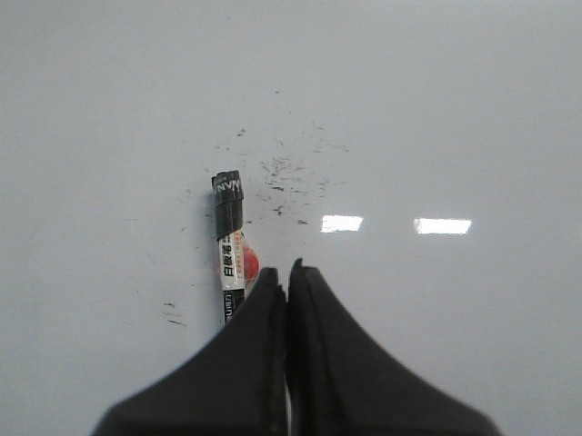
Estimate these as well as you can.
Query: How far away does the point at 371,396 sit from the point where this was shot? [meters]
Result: 0.064m
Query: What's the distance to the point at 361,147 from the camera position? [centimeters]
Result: 33.4cm
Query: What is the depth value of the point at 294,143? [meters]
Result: 0.335m
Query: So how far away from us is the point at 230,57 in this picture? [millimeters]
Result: 344mm
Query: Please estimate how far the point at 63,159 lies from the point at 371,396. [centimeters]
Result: 33.9cm
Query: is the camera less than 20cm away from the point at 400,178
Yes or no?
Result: no
